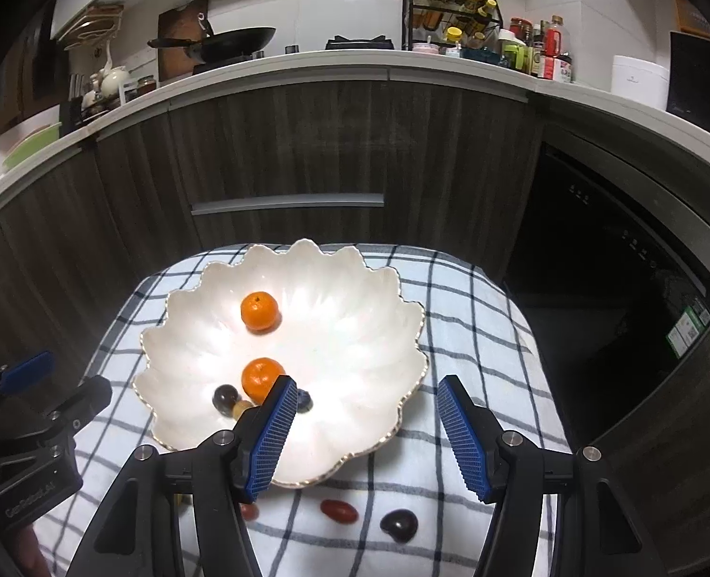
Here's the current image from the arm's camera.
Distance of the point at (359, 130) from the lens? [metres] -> 0.639
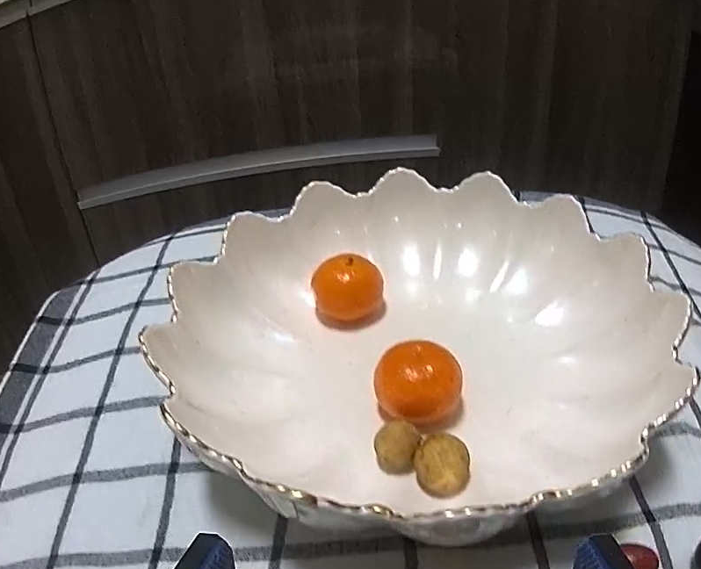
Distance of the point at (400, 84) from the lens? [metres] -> 0.764
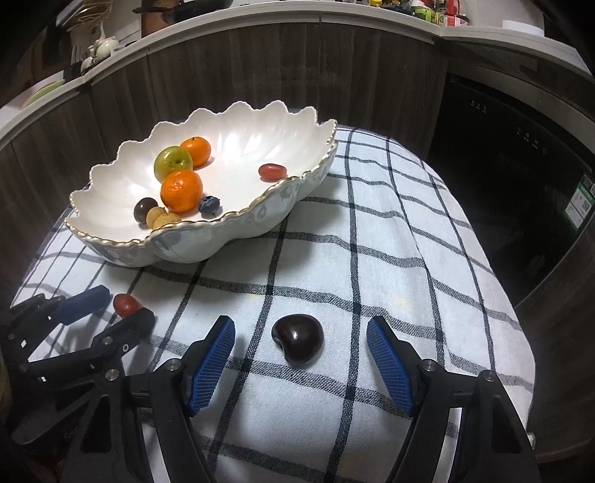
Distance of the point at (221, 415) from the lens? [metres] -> 0.098
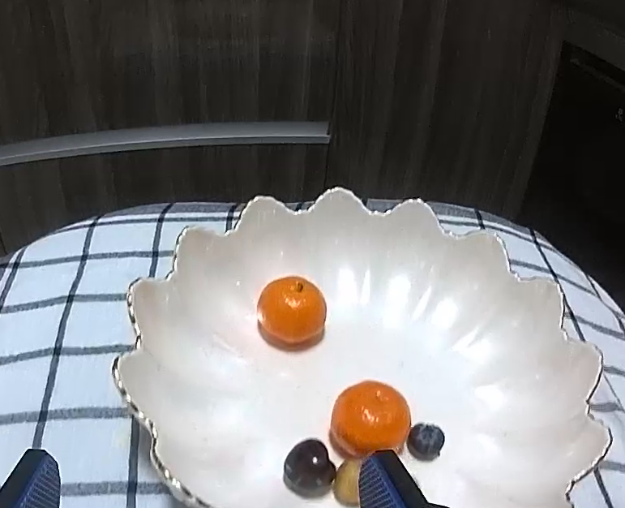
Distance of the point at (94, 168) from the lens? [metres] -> 0.747
